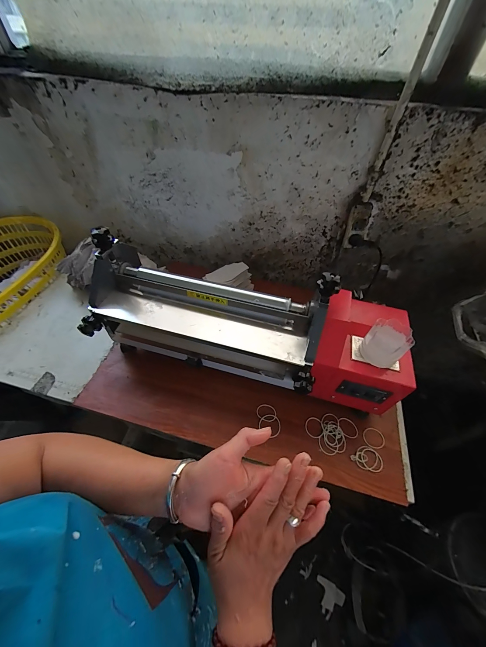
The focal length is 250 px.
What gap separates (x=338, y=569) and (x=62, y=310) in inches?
55.58

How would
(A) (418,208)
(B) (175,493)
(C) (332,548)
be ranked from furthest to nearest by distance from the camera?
(C) (332,548)
(A) (418,208)
(B) (175,493)

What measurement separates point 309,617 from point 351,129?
1566 millimetres

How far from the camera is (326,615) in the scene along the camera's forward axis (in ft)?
2.938

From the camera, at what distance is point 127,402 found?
2.192ft

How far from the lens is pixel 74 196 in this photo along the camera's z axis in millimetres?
1059

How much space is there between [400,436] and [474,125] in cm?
76.3

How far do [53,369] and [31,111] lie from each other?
86.0 cm

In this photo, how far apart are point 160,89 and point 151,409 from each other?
869 mm

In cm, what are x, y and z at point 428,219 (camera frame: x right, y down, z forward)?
(56.6, -31.6, 77.5)

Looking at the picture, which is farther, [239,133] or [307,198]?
[307,198]

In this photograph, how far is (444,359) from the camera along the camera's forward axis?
129.7 centimetres

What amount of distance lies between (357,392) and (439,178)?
2.065ft

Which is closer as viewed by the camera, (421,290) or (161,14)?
(161,14)

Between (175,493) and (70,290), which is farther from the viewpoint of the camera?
(70,290)

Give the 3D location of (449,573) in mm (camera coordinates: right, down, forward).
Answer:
(623, 753, 764)

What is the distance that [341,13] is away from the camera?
56.6cm

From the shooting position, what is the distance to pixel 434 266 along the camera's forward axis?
2.903ft

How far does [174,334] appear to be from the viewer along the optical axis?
1.902 feet

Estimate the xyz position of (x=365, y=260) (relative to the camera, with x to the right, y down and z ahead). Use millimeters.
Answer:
(445, -228, 925)

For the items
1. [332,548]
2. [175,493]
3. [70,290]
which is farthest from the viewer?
[332,548]

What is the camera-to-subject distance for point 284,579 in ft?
3.205

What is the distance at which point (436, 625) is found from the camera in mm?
663
